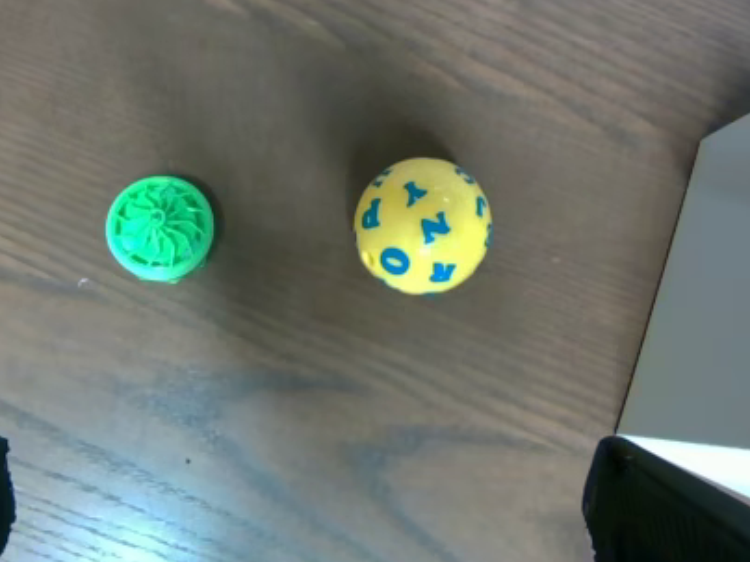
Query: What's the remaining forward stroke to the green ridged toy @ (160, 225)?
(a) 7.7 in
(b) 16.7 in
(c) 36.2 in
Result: a
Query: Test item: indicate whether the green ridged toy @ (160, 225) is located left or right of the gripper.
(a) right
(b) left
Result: b
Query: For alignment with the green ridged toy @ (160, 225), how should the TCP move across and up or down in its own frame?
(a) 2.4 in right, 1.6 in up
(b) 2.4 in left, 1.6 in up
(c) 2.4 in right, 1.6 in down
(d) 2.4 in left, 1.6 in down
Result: d
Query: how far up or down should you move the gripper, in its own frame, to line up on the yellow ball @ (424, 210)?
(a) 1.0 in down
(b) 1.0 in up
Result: a
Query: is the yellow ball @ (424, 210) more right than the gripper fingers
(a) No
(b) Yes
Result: b
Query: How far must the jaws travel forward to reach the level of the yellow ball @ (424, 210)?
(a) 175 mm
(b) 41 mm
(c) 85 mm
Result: a
